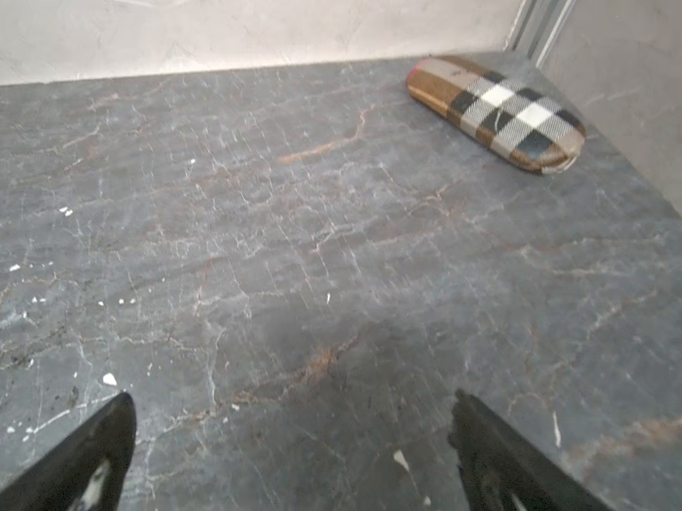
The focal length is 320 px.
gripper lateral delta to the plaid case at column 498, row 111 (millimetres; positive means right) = 160
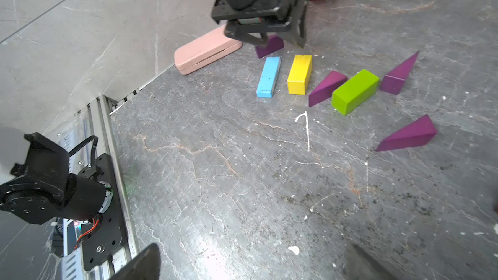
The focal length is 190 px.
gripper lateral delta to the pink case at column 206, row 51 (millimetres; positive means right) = -115
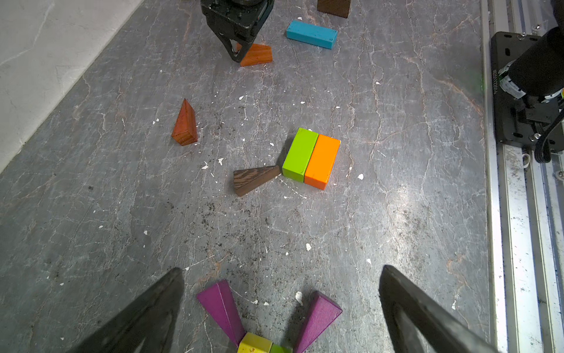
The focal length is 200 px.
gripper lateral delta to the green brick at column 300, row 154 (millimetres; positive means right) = 25
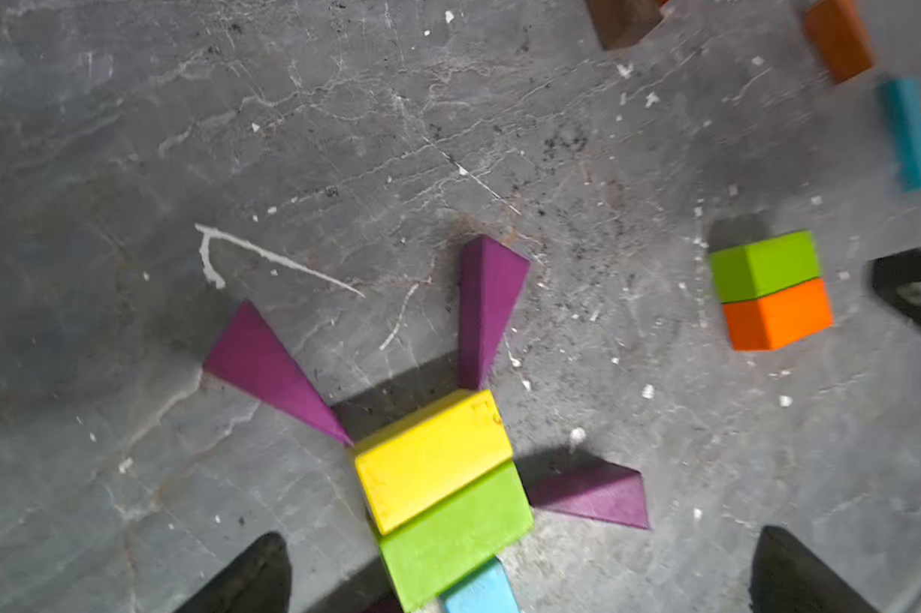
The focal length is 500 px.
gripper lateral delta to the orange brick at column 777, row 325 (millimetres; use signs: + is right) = 148
